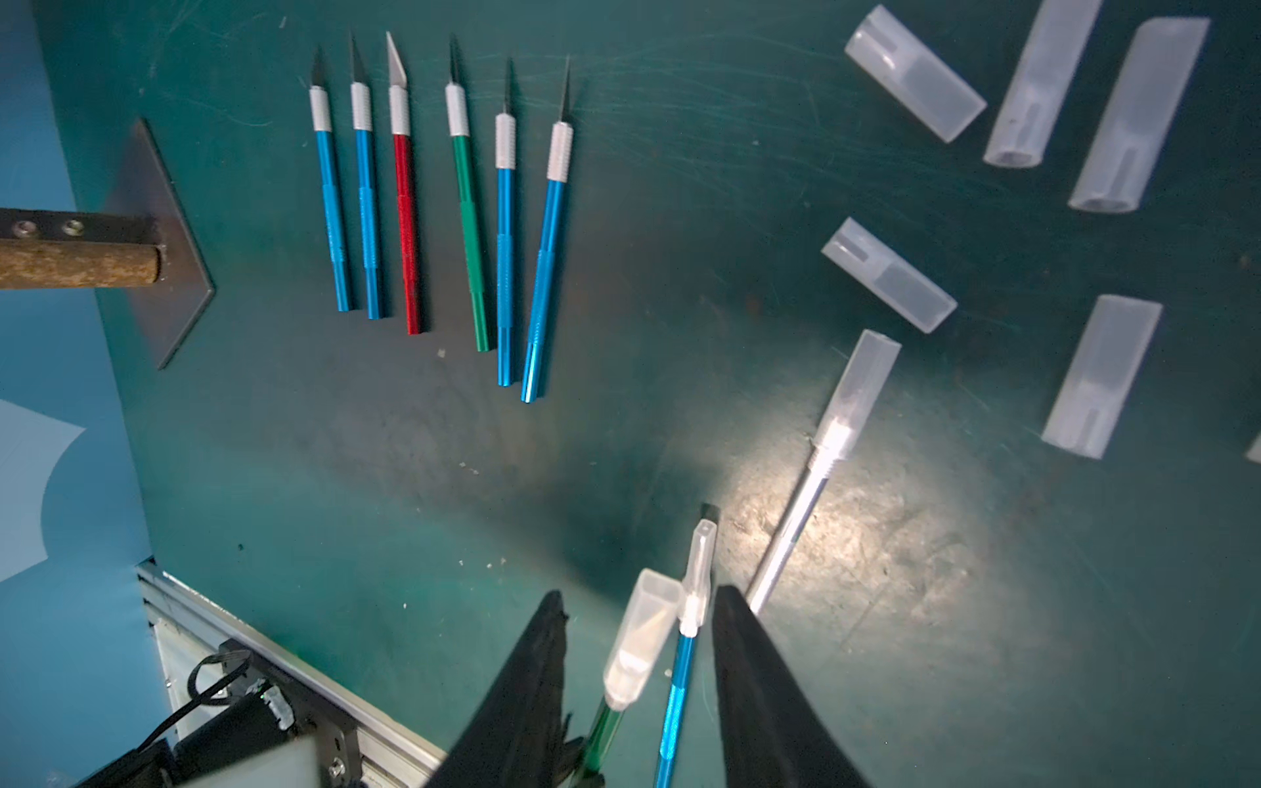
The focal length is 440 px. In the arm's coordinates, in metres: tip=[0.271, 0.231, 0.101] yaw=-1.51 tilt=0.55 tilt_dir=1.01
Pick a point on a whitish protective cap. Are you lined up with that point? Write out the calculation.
Whitish protective cap: pixel (707, 529)
Going straight down, the gripper lands at: (737, 473)
Offset right in the picture ≈ -0.010 m
Offset up in the picture ≈ -0.022 m
Picture right, in the arm's axes = (cos(yaw), sin(yaw)) = (cos(-1.51), sin(-1.51)) = (0.061, -0.998)
Picture up, in the arm's axes = (-sin(yaw), cos(yaw)) = (0.998, 0.061)
Move = offset right · picture right + offset up · picture up = -0.010 · (0.061, -0.998) + (-0.022) · (0.998, 0.061) = (-0.023, 0.009) m
New position = tip + move = (0.271, 0.231) + (-0.023, 0.009) = (0.248, 0.240) m
Length of the move = √((-0.023)² + 0.009²) = 0.025 m
Lined up (within 0.02 m)? 0.025 ≥ 0.02, so no
